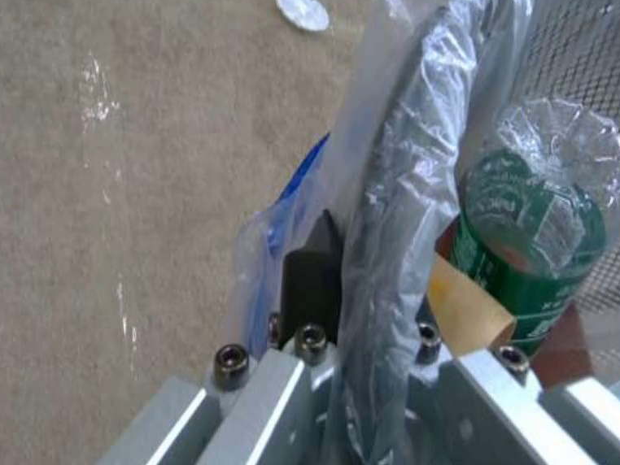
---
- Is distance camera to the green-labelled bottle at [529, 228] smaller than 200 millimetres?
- Yes.
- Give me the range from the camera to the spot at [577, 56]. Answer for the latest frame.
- About 142 millimetres.
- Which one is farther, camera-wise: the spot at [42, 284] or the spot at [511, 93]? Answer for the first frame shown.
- The spot at [42, 284].
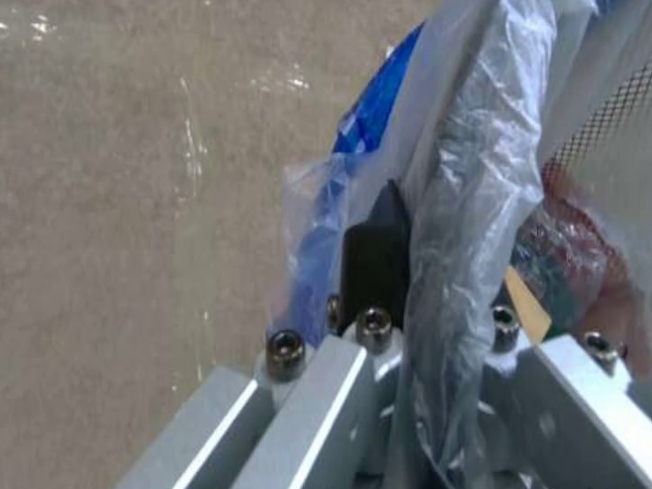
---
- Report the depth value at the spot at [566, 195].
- About 202 millimetres.
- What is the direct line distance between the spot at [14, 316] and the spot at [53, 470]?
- About 110 millimetres.
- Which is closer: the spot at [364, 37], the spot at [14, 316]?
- The spot at [14, 316].
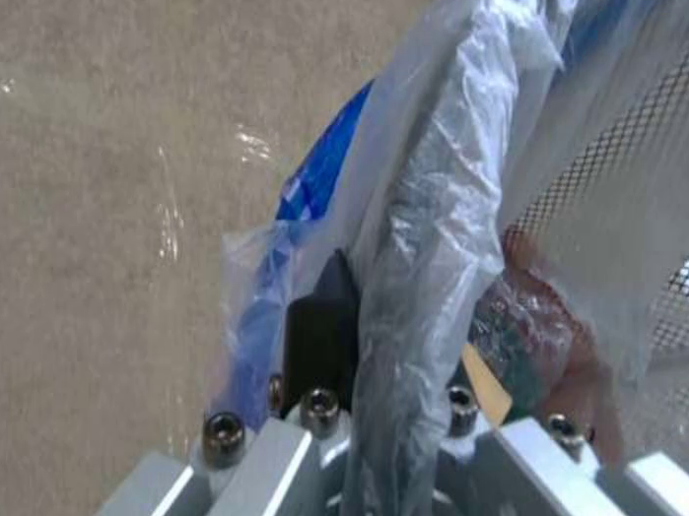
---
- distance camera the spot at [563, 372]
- About 220 millimetres.
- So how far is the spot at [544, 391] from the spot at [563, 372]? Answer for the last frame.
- About 11 millimetres.
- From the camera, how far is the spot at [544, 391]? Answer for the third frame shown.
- About 217 millimetres.
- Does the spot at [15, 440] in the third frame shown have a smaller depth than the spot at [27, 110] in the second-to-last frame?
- Yes.
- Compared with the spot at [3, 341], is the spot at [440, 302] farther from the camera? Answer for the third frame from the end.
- No.
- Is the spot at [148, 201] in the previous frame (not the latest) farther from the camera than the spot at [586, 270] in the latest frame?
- Yes.
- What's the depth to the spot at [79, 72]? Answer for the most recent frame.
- About 544 millimetres.
